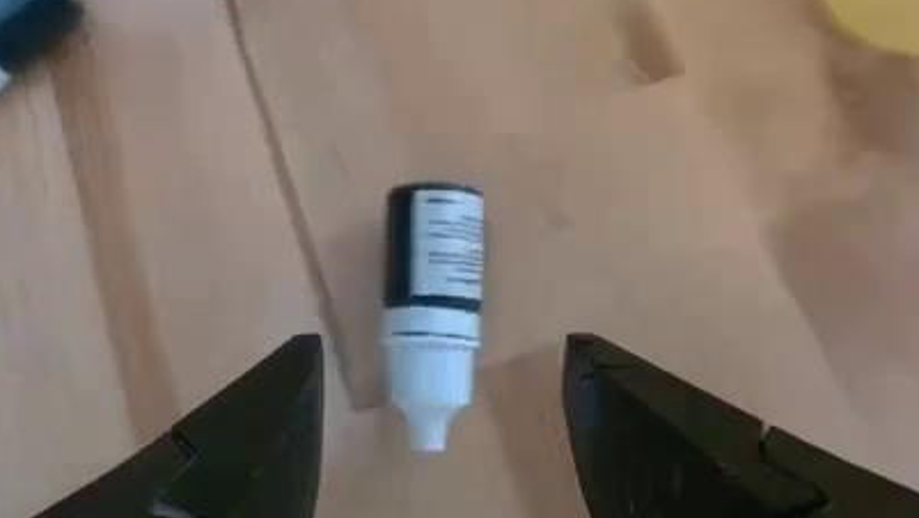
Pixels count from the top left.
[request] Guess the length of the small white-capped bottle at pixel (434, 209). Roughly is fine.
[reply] About 0.05 m
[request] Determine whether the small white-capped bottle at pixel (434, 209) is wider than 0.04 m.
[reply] No
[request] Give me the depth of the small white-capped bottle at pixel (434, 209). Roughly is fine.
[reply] About 0.13 m
